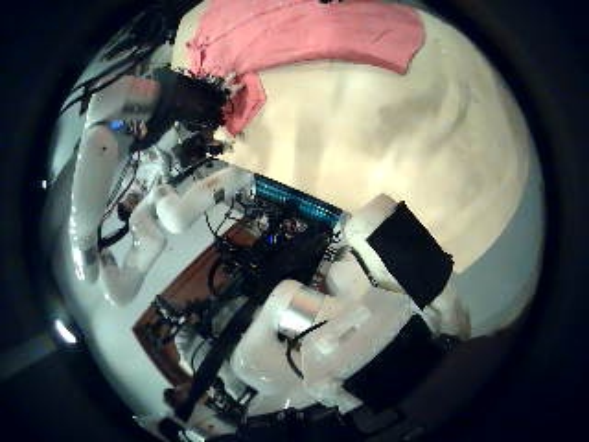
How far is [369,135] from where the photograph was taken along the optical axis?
20.2 cm

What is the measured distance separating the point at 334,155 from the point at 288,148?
109 millimetres

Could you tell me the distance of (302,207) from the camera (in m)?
0.46

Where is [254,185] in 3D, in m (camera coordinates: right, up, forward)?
(-0.129, 0.120, 0.500)

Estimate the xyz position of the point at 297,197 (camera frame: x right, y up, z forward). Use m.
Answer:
(0.025, 0.063, 0.449)

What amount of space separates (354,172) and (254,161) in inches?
10.65

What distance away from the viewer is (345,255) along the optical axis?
0.26 meters

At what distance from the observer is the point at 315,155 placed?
0.28 metres

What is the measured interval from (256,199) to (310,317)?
46.9 centimetres

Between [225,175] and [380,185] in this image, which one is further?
[225,175]

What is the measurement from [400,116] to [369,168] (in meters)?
0.11

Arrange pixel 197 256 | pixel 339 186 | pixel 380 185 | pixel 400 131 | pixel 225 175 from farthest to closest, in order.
pixel 197 256, pixel 225 175, pixel 339 186, pixel 380 185, pixel 400 131

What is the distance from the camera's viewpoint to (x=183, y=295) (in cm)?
114.1

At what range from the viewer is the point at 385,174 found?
0.737 ft

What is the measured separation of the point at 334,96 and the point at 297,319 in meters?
0.37

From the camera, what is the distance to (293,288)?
0.691ft

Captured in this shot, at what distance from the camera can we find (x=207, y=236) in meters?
1.65

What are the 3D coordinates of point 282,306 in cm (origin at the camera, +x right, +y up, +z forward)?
(-1.1, -13.6, 18.8)

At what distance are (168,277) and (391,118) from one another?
207.1cm

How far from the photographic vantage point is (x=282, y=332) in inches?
7.12

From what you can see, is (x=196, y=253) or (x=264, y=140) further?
(x=196, y=253)

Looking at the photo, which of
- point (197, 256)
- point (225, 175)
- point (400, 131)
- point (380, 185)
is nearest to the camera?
point (400, 131)

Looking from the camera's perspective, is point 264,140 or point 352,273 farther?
point 264,140
